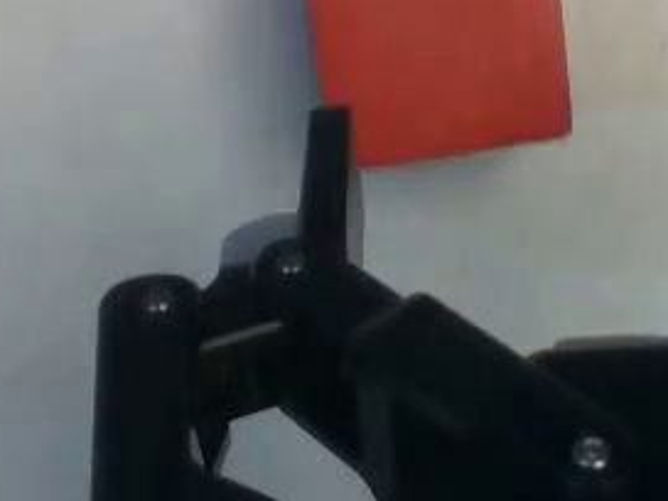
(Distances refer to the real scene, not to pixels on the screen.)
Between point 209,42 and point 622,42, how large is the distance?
9.4 cm

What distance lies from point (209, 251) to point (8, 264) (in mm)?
46

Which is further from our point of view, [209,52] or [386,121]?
[209,52]

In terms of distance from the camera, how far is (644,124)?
0.350 m

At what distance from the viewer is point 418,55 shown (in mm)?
301

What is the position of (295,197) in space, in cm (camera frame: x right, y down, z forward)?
(-0.9, -1.2, 34.9)

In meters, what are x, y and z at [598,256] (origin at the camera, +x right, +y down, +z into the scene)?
(0.064, 0.001, 0.358)

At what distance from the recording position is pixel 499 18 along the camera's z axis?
0.299 metres

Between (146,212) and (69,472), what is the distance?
6.8 cm

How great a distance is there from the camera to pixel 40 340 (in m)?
0.356

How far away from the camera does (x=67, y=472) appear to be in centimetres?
36.5

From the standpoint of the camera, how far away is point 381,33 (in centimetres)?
29.9

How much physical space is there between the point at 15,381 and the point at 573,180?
140 mm

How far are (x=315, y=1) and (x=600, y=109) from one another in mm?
84

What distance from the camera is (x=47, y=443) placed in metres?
0.362

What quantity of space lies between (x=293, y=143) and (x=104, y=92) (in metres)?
0.043

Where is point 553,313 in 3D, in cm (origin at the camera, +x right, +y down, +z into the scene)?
(5.4, 1.5, 36.1)

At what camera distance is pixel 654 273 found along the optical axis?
0.359 meters

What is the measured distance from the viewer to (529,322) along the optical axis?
361mm
